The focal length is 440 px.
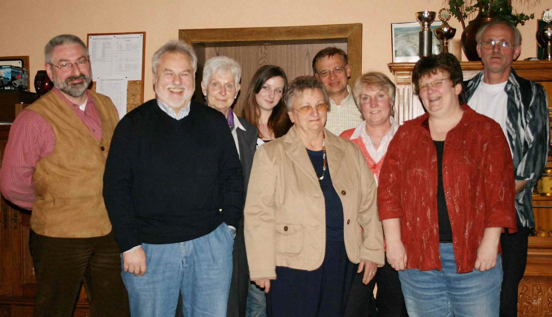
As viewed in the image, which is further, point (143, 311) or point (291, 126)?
point (291, 126)

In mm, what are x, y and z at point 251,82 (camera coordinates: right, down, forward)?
(-142, -448, 2623)

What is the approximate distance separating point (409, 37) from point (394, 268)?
195cm

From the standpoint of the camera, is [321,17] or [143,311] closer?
[143,311]

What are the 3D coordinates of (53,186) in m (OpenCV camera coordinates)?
(-1.06, 0.14, 2.12)

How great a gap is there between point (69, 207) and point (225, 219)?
0.78m

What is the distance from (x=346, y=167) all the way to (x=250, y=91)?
88 cm

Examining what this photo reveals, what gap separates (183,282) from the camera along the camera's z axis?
1883mm

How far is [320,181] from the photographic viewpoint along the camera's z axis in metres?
1.98

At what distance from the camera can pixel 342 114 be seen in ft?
9.26

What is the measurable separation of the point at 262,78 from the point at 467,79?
1.36m

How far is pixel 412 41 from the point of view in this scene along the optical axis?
326cm

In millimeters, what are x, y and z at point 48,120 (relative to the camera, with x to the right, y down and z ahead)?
(-1078, -180, 2107)

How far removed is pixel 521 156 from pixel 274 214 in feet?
4.49

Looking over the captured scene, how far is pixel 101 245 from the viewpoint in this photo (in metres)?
2.23

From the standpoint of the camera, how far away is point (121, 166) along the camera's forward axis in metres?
1.77

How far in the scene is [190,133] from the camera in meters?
1.89

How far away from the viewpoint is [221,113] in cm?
212

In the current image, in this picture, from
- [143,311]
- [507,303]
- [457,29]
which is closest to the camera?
[143,311]

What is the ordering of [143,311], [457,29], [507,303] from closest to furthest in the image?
[143,311], [507,303], [457,29]

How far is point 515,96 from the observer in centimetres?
238

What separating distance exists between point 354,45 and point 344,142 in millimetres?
1490

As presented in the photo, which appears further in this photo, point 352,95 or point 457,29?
point 457,29
